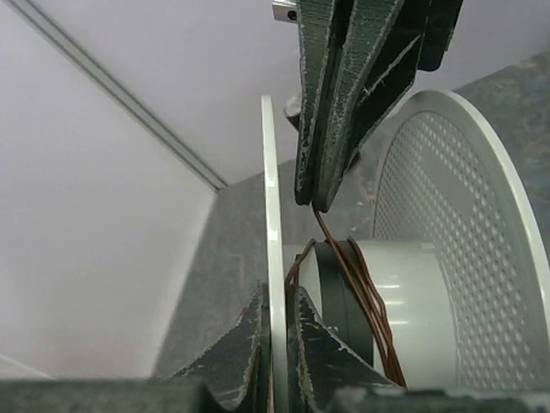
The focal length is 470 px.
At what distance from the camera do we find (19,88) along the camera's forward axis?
0.809 metres

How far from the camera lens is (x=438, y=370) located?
0.517 ft

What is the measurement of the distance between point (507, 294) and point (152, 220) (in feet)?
2.843

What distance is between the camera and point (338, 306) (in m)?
0.166

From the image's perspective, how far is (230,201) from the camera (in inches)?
39.22

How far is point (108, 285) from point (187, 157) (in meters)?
0.343

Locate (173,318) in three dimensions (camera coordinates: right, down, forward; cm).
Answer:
(-18.6, 20.6, 85.9)

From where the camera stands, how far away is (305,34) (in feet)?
0.532

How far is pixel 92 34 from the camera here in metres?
0.879

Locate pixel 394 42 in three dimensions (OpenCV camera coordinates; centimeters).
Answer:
(4.6, -6.2, 18.3)

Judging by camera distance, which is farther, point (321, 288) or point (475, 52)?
point (475, 52)

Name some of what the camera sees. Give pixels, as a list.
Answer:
- cable [367, 304]

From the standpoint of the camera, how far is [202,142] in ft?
3.358

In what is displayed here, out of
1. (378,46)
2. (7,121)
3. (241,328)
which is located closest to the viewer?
(241,328)

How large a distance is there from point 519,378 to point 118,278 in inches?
31.63

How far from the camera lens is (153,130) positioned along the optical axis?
0.998m

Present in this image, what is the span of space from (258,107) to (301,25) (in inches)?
30.35
